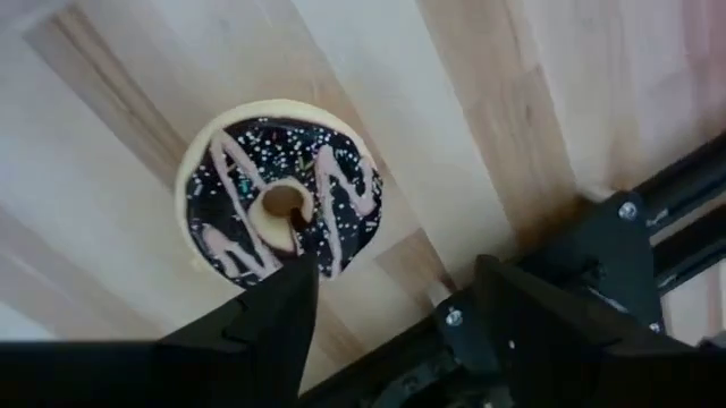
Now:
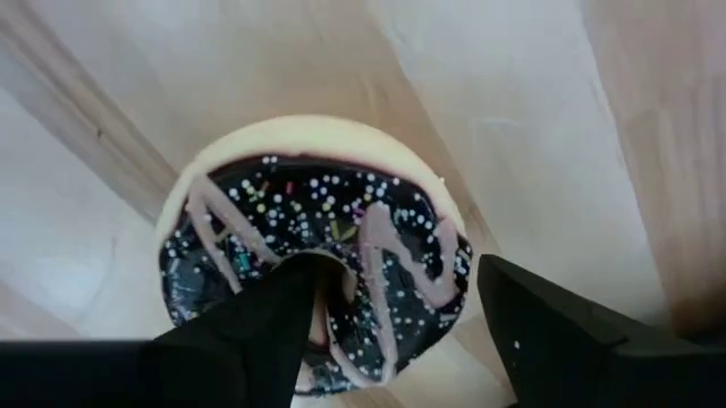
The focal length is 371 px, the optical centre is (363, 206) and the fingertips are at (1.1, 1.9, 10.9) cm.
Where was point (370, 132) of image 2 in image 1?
[316, 112]
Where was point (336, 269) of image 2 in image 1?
[297, 200]
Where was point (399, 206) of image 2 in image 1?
[338, 147]
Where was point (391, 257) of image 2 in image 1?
[335, 180]
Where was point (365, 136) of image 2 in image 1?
[315, 109]
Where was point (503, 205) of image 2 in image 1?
[402, 165]
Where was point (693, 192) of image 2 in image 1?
[512, 152]
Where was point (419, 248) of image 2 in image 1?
[350, 174]
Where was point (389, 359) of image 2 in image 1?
[336, 257]
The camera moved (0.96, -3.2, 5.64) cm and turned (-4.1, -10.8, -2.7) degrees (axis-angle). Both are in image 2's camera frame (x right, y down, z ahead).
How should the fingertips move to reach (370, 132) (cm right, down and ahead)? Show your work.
Same point in image 1: (316, 112)
Lens distortion: small
With the camera's turn undone = (316, 112) rotated by (4.1, 10.8, 2.7) degrees = (391, 83)
Disparity in y = 83 − 132 = -49 px
Pixels from centre = 83 − 206 = -123 px
Depth = (focal length × move down − pixels from centre × move ahead) ÷ disparity = (371 × (-3.2) − (-123) × 5.64) ÷ (-49) = (-1187.2 − (-693.72)) ÷ (-49) = -493.48 ÷ (-49) = 10.1 cm
Right of the camera = (x − centre x) × depth ÷ focal length = (370 − 363) × 10.1 ÷ 371 = 0.2 cm
Down from the camera = (y − centre y) × depth ÷ focal length = (132 − 206) × 10.1 ÷ 371 = -2.0 cm
Offset = (right, down, depth) − fingertips = (0.2, -2.0, 10.1) − (1.1, 1.9, 10.9) = (-0.9, -3.9, -0.8) cm
Between the fingers? no
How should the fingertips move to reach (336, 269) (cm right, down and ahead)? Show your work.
Same point in image 1: (297, 200)
Lens distortion: small
With the camera's turn undone = (297, 200) rotated by (4.1, 10.8, 2.7) degrees = (368, 172)
Disparity in y = 172 − 269 = -97 px
Pixels from centre = 172 − 206 = -34 px
Depth = (focal length × move down − pixels from centre × move ahead) ÷ disparity = (371 × (-3.2) − (-34) × 5.64) ÷ (-97) = (-1187.2 − (-191.76)) ÷ (-97) = -995.44 ÷ (-97) = 10.3 cm
Right of the camera = (x − centre x) × depth ÷ focal length = (336 − 363) × 10.3 ÷ 371 = -0.7 cm
Down from the camera = (y − centre y) × depth ÷ focal length = (269 − 206) × 10.3 ÷ 371 = 1.7 cm
Offset = (right, down, depth) − fingertips = (-0.7, 1.7, 10.3) − (1.1, 1.9, 10.9) = (-1.8, -0.2, -0.6) cm
Between the fingers? yes
